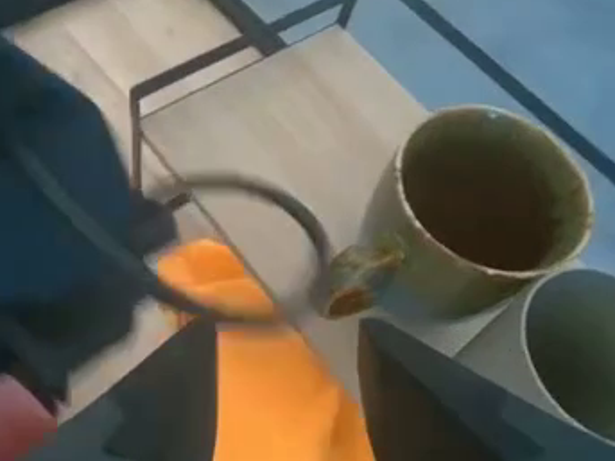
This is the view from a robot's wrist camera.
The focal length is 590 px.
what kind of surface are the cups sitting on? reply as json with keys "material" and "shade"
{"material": "wood-look", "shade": "light"}

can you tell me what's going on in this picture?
a gripper with two dark fingers is reaching toward a glazed mug with a handle, which sits beside another cup on a light wooden surface with a metal frame, near some bright orange material.

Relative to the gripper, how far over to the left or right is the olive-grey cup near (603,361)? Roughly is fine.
right: 16 centimetres

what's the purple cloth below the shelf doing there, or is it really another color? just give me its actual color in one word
orange

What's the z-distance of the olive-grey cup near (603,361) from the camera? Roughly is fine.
27 centimetres

